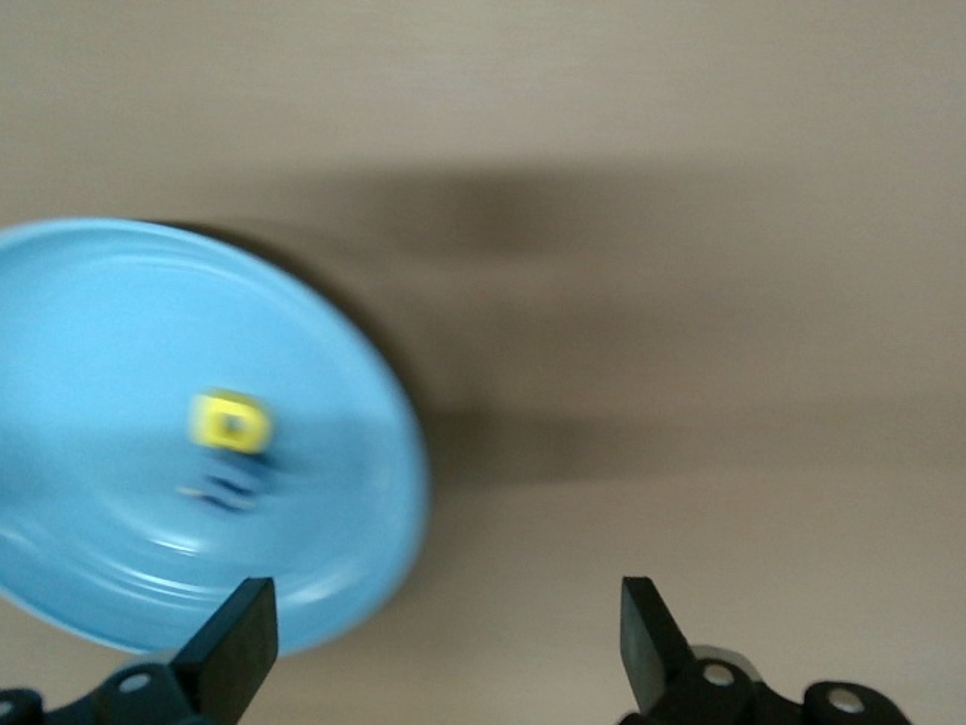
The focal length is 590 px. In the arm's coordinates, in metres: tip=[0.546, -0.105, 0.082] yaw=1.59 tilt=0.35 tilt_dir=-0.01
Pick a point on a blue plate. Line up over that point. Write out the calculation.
Blue plate: at (136, 517)
Where the gripper would land: (464, 424)
Error right in the image: about -0.146 m
Error up in the image: about -0.039 m
Image right, in the arm's axes = (cos(yaw), sin(yaw)) = (cos(1.59), sin(1.59)) = (-0.019, 1.000)
Image up, in the arm's axes = (-sin(yaw), cos(yaw)) = (-1.000, -0.019)
Move = error right * image right + error up * image up = -0.146 * (-0.019, 1.000) + (-0.039) * (-1.000, -0.019) = (0.042, -0.145) m
New position = tip + move = (0.546, -0.105) + (0.042, -0.145) = (0.588, -0.250) m
Distance to move = sqrt(0.042^2 + (-0.145)^2) = 0.151 m
Lined up before moving (within 0.02 m)? 0.151 >= 0.02, so no
